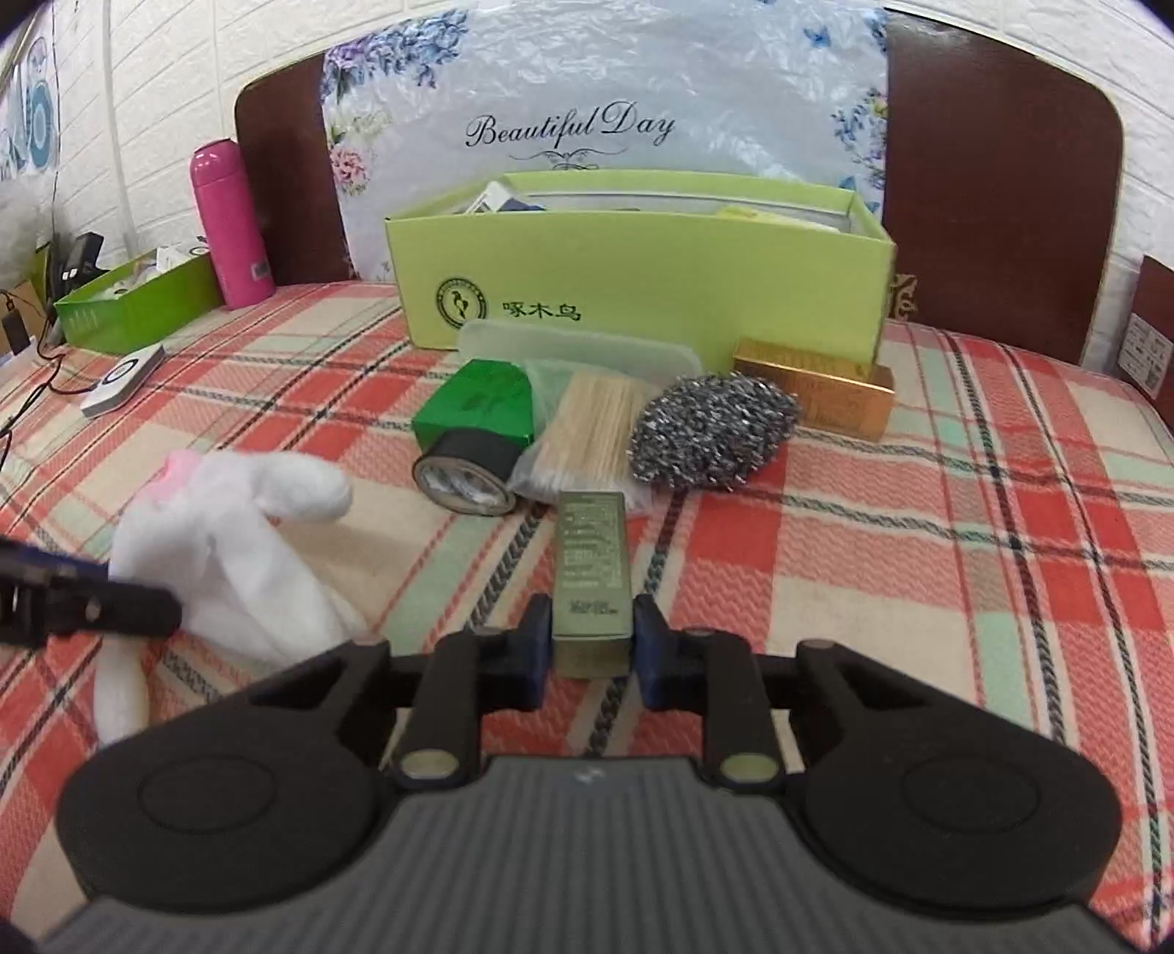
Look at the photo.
Query: Which vertical edge of the picture, right or left, is nearest to the gold box located at (819, 397)?
Result: Right
Query: If the image is turned a quarter turn counterclockwise, does the steel scourer end up lower or higher than the black tape roll?
Result: Higher
Query: Should someone behind the camera, looking the same way, grab the gold box located at (819, 397) with their right or left hand if they want to reach across their body?
Result: Left
Query: To separate the steel scourer from the black tape roll by inserting the gripper between them, on which side of the black tape roll does it enter in the image, left or right?
Result: Right
